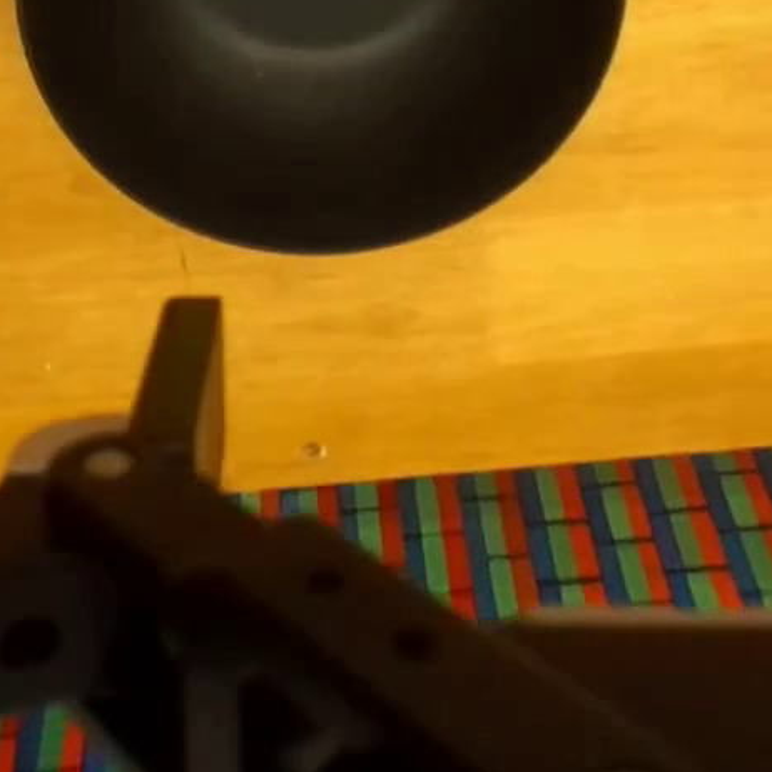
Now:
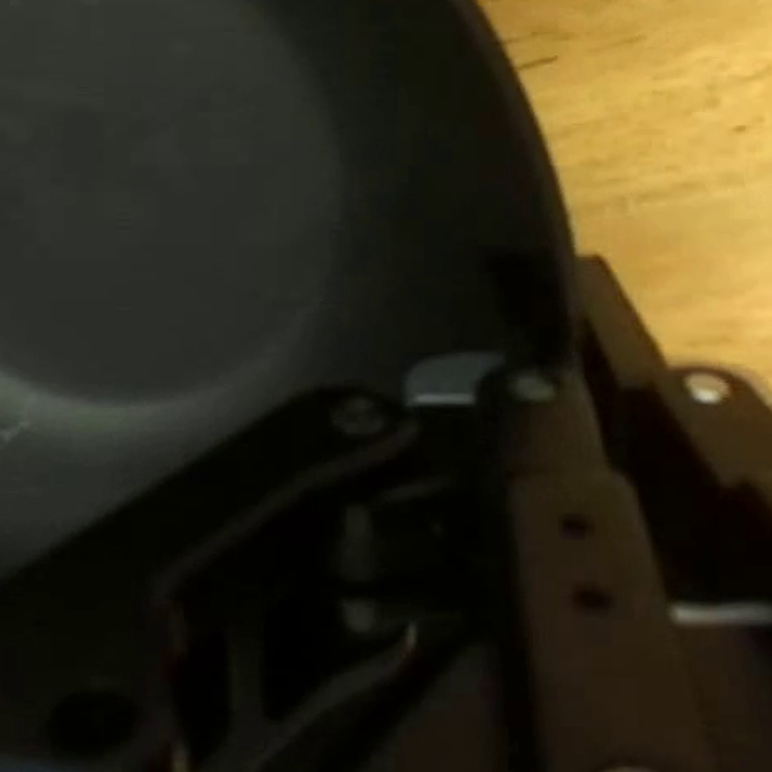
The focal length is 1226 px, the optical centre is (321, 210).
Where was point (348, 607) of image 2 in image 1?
on the gripper
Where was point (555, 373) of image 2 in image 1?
on the gripper
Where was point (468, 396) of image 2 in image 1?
on the gripper
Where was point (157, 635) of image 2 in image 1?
on the gripper
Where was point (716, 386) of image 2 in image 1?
on the gripper
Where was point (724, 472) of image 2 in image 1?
on the gripper
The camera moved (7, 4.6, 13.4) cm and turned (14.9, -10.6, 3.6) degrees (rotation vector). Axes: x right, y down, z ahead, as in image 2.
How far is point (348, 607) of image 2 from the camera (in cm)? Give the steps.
Same point in image 1: it moves with the camera, so can't triangulate
Depth ≈ 12.2 cm
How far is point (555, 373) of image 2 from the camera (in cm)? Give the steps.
Same point in image 1: it moves with the camera, so can't triangulate
Depth ≈ 13.3 cm
